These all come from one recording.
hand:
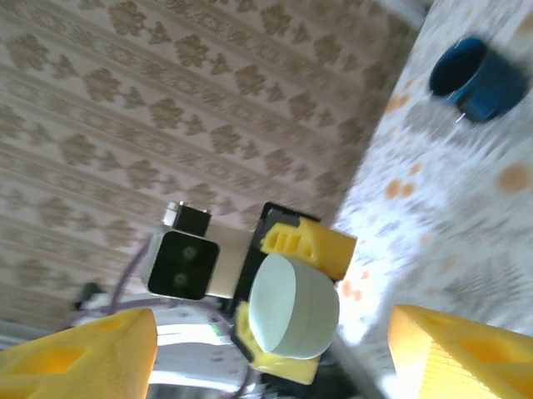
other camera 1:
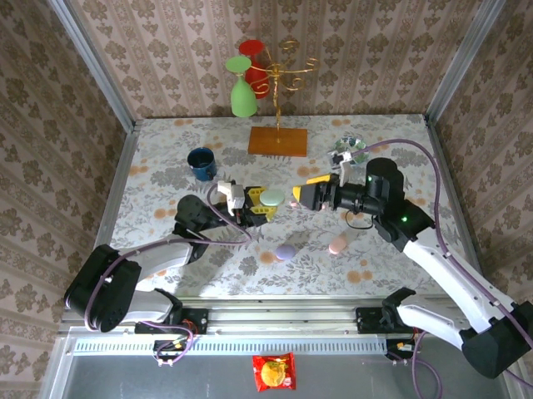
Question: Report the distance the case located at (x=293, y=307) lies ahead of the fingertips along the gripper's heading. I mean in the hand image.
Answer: 3.1 centimeters

